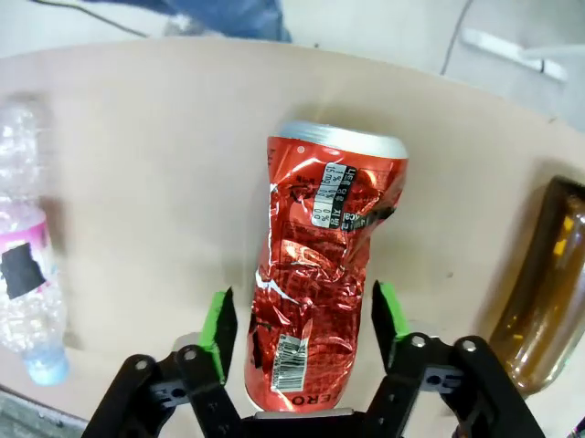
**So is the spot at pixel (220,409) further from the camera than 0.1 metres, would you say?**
Nope

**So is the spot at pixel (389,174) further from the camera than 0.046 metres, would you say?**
Yep

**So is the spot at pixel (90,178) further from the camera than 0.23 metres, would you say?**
Nope

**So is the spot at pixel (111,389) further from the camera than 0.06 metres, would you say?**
Yep

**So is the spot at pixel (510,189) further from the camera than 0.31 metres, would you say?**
Nope

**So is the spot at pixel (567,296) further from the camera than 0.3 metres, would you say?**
Nope

